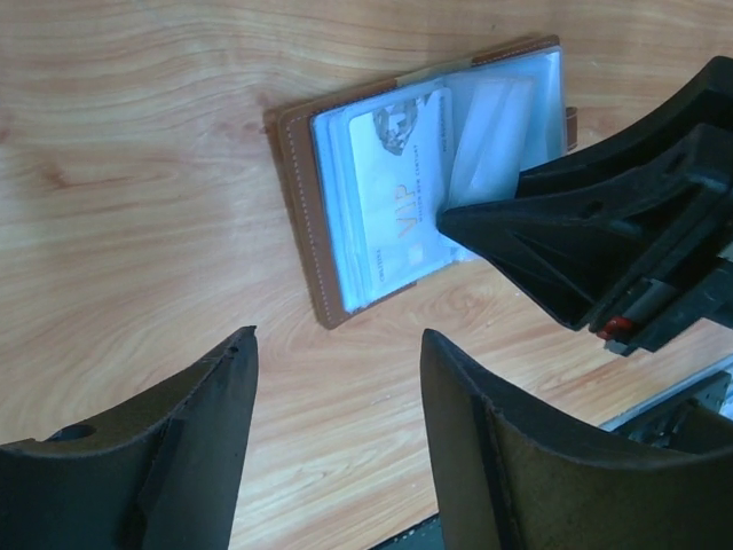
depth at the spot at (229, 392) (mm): 107
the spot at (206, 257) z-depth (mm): 197
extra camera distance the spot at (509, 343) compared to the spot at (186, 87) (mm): 160
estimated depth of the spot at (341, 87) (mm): 206
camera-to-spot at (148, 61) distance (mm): 163
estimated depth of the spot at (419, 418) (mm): 307
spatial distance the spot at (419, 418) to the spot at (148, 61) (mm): 241
